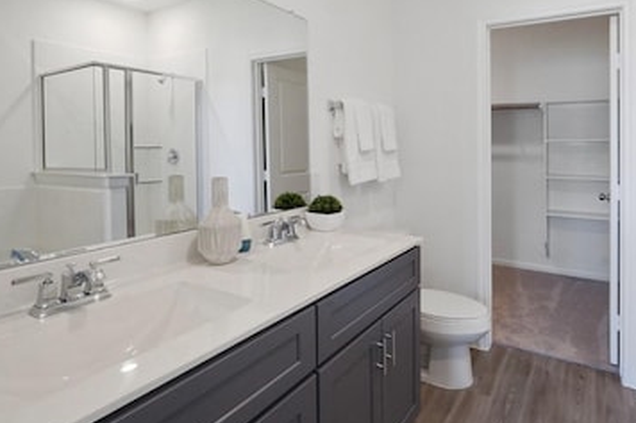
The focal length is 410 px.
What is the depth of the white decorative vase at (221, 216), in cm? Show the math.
Edge pixels: (226, 177), (212, 265)
Actual size ≈ 29.6 cm
Size in pixels = √((226 - 212)² + (265 - 177)²) = 89 px
Depth = focal length × actual size / size in pixels = 410 × 29.6 / 89 = 136.4 cm
